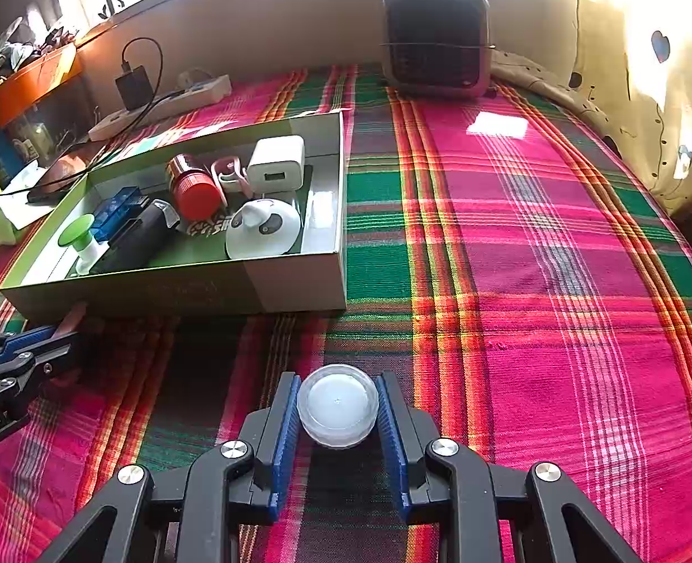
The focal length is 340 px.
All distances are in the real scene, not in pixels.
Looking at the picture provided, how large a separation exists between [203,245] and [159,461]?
0.421ft

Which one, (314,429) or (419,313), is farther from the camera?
(419,313)

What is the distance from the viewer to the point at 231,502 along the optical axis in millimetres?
61

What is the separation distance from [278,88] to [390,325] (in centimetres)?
40.8

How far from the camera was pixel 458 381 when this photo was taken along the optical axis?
0.127 metres

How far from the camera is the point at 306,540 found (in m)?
0.092

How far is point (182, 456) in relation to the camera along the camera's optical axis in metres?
0.115

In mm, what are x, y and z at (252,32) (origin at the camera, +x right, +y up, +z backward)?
(-149, 413, -444)

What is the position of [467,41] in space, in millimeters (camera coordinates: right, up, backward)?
(125, 243, -271)

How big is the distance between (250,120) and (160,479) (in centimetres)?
36.1

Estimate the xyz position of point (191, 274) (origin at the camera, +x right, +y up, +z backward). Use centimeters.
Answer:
(-6.7, 0.3, -13.8)

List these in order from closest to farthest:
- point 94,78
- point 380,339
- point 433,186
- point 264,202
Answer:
1. point 380,339
2. point 264,202
3. point 433,186
4. point 94,78

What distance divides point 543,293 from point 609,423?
2.81 inches

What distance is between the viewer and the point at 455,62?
0.291 m

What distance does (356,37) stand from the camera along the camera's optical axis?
0.444 m

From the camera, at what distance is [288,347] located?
145 mm

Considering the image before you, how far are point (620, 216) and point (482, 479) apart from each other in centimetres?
22.3

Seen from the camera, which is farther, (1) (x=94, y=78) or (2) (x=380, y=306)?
(1) (x=94, y=78)

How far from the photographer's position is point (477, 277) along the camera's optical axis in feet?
0.524

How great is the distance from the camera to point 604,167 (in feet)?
0.745

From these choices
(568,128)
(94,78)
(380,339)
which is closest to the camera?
(380,339)

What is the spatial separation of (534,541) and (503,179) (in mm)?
220

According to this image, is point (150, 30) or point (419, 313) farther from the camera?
point (150, 30)
